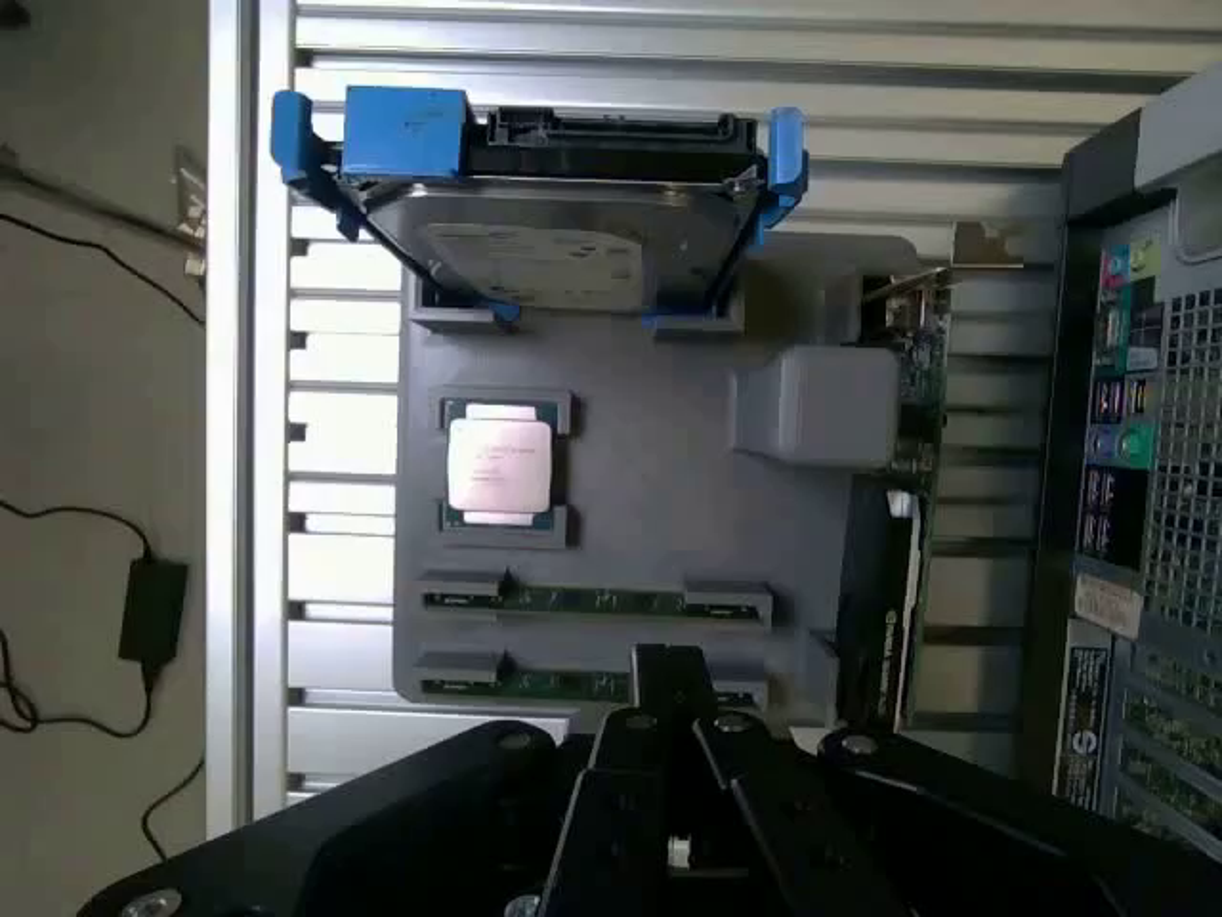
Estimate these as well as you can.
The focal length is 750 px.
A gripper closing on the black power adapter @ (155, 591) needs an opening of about 11 cm.
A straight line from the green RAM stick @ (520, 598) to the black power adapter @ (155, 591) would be 131 cm long.
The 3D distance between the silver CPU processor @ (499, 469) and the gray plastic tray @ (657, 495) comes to 7 cm.
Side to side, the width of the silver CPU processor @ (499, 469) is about 4 cm.
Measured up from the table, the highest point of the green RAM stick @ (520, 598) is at 2 cm.
